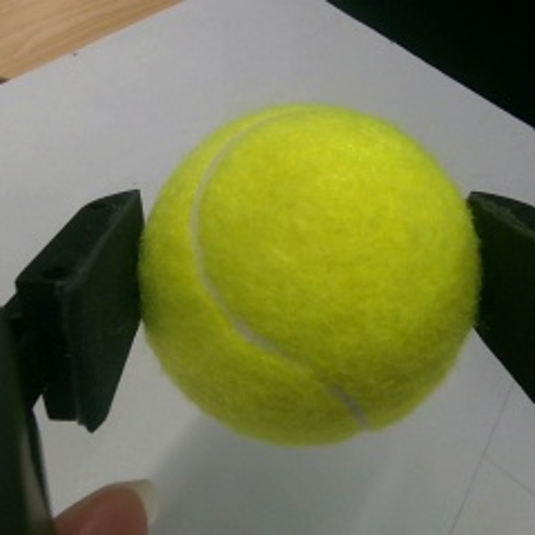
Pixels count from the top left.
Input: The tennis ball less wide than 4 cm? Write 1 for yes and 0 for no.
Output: 0
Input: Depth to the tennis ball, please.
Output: 8.6 cm
